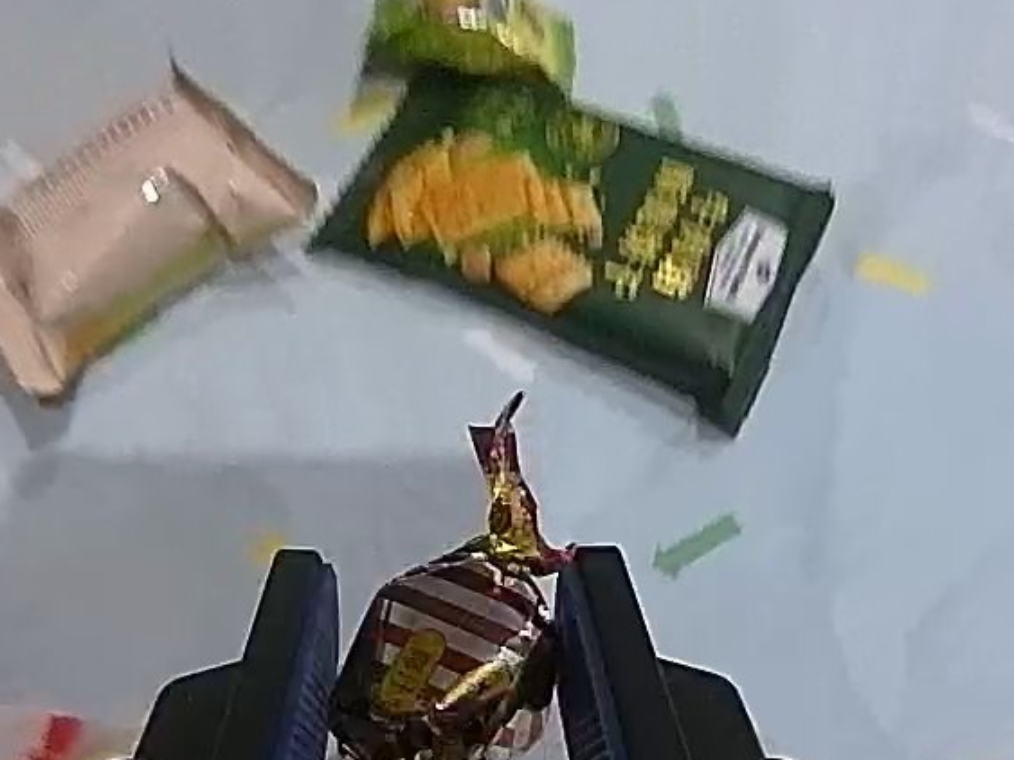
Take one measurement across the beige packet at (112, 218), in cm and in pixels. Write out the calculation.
Physical span ≈ 3.4 cm
Edges: (65, 152), (174, 304)
Span in pixels = √((174 - 65)² + (304 - 152)²) = 187 px
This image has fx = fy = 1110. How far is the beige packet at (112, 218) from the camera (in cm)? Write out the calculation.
Distance = focal length × physical span / span in pixels = 1110 × 3.4 / 187 = 20.2 cm
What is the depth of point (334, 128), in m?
0.225
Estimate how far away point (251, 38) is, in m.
0.241
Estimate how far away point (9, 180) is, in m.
0.223
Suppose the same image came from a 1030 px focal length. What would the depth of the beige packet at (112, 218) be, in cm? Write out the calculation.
Distance = focal length × physical span / span in pixels = 1030 × 3.4 / 187 = 18.7 cm
